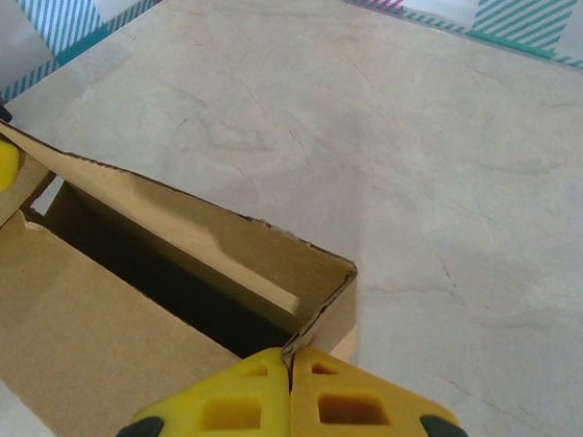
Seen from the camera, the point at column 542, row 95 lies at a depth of 38 centimeters.
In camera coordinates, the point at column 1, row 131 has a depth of 14 centimeters.
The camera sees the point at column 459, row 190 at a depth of 33 centimeters.
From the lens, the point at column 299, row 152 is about 38 centimeters away.
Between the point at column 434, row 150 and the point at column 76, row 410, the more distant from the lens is the point at column 434, row 150.
